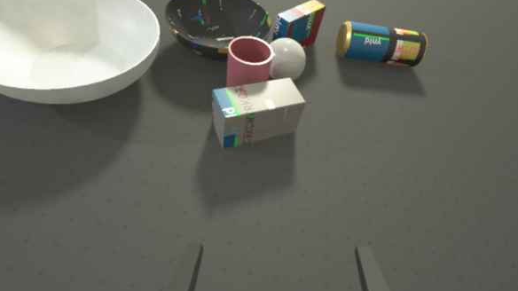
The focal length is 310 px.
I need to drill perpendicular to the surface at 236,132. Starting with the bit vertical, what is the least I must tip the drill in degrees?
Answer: around 90 degrees
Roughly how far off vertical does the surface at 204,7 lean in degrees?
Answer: around 35 degrees
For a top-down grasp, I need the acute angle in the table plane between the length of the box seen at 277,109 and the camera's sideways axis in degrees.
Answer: around 22 degrees
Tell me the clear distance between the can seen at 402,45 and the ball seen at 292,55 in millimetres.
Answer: around 80 mm
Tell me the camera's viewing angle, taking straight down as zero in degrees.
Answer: around 38 degrees
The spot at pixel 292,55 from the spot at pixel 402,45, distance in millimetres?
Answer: around 193 mm
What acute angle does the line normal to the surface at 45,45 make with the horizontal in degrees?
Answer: around 63 degrees
